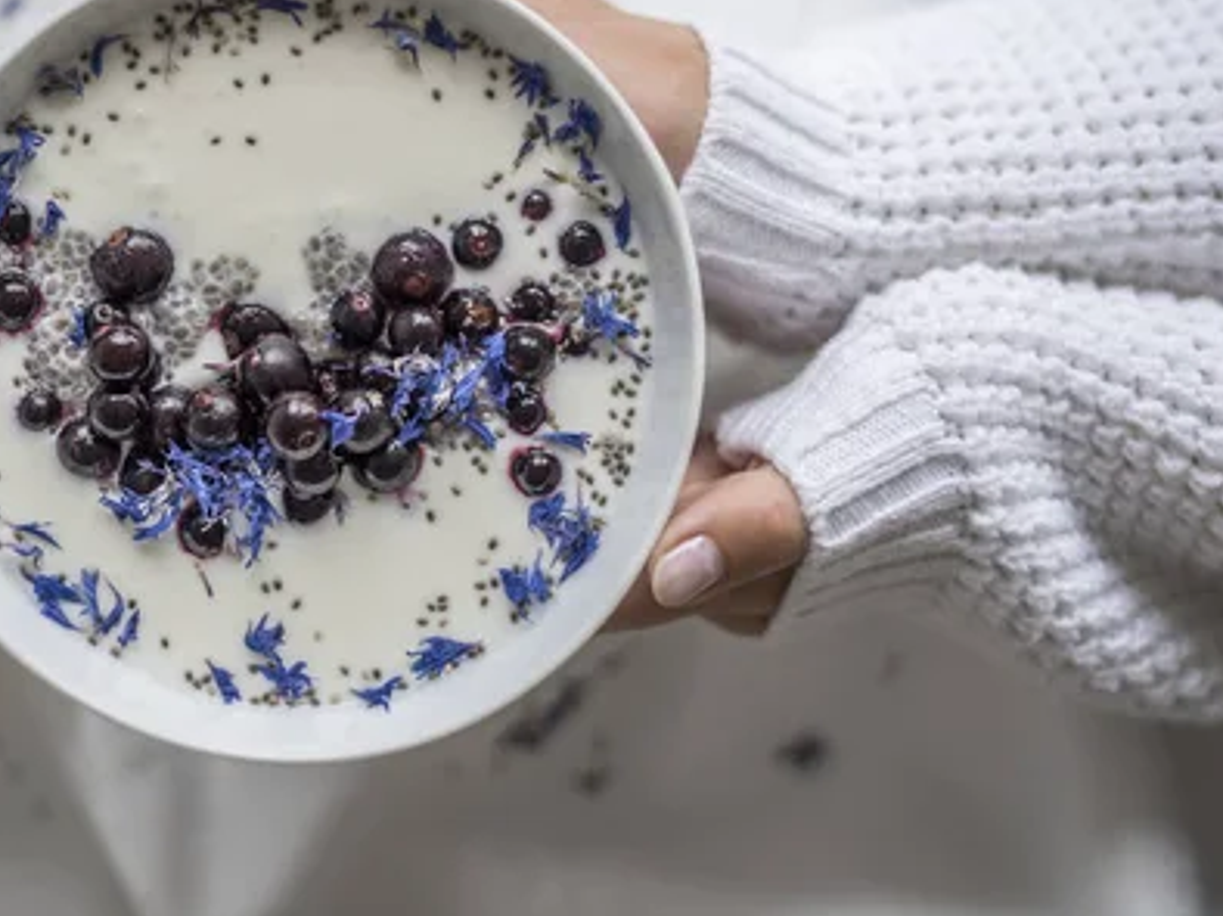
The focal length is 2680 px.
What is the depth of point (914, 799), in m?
0.596
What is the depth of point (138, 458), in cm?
47.5
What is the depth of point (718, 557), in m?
0.499
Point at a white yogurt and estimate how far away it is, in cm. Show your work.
Position in the image: (262, 222)
Edges: (268, 10), (299, 700)
Size in the image = √((299 − 268)² + (700 − 10)²) = 691 px
Physical size ≈ 12.3 cm
Depth = focal length × physical size / size in the image = 2680 × 12.3 / 691 = 47.7 cm
